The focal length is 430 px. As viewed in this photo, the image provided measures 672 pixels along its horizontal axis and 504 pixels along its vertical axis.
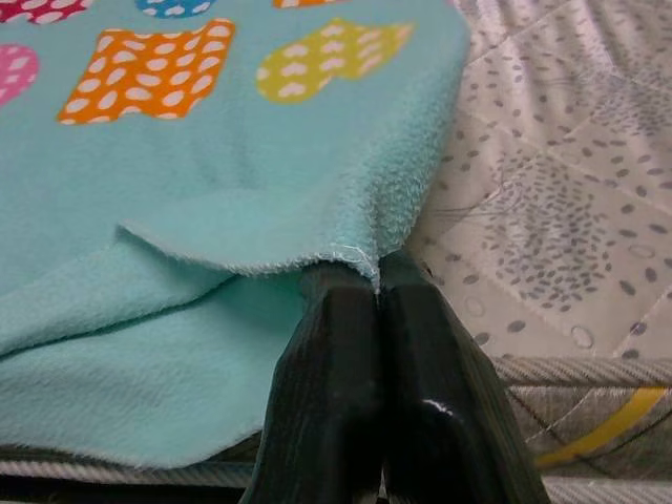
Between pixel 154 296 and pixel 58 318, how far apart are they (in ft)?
0.141

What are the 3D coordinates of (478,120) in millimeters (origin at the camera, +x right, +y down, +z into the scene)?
(95, -87, 286)

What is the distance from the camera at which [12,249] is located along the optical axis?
0.810 feet

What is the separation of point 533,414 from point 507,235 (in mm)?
90

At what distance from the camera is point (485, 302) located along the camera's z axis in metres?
0.204

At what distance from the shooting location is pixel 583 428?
0.595 ft

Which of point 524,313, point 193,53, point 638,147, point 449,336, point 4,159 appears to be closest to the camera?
point 449,336

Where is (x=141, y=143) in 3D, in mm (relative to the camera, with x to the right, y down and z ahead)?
(-137, -75, 297)

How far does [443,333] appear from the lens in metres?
0.065

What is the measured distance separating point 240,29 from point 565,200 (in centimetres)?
31.3

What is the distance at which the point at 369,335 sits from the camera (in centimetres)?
6.5

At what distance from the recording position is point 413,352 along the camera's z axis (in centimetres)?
6.2

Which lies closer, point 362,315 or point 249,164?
point 362,315

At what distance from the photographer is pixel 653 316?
7.63 inches

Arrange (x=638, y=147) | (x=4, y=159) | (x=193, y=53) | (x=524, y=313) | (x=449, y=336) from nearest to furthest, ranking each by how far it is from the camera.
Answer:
(x=449, y=336), (x=524, y=313), (x=638, y=147), (x=4, y=159), (x=193, y=53)

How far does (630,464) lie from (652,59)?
0.913ft

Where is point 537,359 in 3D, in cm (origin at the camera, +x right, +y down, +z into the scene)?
(8.7, 4.7, 18.6)

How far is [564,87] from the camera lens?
0.300m

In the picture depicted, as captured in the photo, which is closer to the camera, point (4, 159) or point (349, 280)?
point (349, 280)

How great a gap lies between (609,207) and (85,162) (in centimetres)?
32.9

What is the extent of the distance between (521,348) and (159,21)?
1.432ft

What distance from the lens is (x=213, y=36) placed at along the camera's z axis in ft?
1.217

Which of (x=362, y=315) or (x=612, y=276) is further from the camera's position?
(x=612, y=276)
